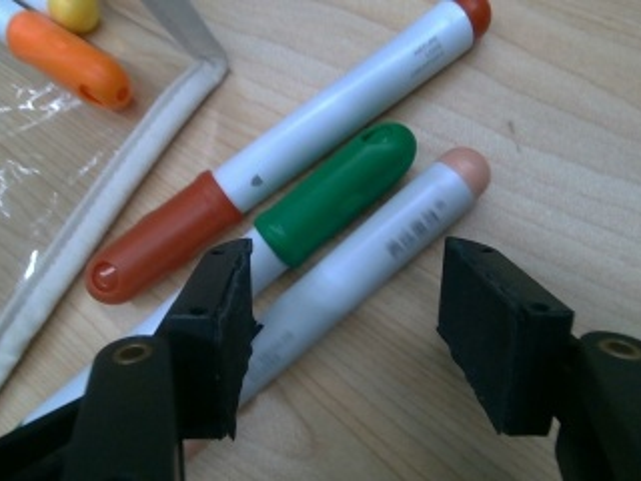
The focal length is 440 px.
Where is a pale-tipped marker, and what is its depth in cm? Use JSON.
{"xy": [367, 265], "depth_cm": 10.7}
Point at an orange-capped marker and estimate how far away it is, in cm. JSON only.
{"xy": [277, 167], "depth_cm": 11.6}
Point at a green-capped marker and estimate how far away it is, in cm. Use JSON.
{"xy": [333, 197], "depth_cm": 11.2}
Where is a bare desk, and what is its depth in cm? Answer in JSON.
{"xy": [607, 151], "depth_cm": 11.5}
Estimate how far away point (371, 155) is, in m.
0.112
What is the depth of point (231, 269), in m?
0.081
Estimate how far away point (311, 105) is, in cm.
11.9
